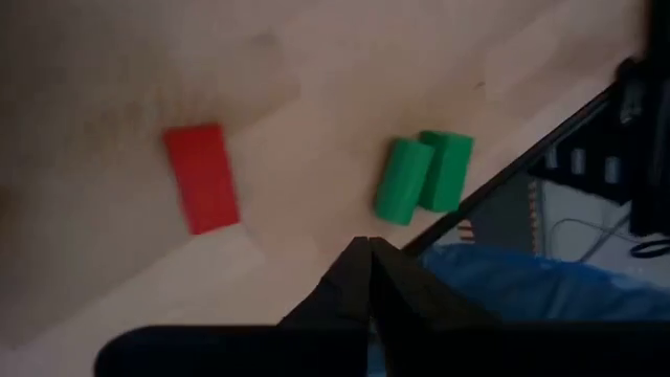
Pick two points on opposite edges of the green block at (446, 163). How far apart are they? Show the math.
Real span ~ 6.3 cm
Endpoints: (445, 211), (447, 132)
Span in the image = sqrt((447 - 445)**2 + (211 - 132)**2) = 79 px
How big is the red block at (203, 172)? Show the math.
Real span ~ 5.9 cm
Endpoints: (190, 127), (219, 227)
Span in the image = sqrt((219 - 190)**2 + (227 - 127)**2) = 104 px
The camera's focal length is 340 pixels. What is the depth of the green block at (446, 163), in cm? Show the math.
Distance from the camera = focal length * real span / span in the image = 340 * 6.3 / 79 = 27.1 cm
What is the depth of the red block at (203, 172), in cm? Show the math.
Distance from the camera = focal length * real span / span in the image = 340 * 5.9 / 104 = 19.3 cm
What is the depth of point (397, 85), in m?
0.256
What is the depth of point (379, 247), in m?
0.093
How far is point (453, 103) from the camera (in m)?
0.291
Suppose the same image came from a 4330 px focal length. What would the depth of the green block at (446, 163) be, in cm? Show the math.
Distance from the camera = focal length * real span / span in the image = 4330 * 6.3 / 79 = 345.3 cm
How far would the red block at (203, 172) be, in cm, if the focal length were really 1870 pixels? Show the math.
Distance from the camera = focal length * real span / span in the image = 1870 * 5.9 / 104 = 106.1 cm
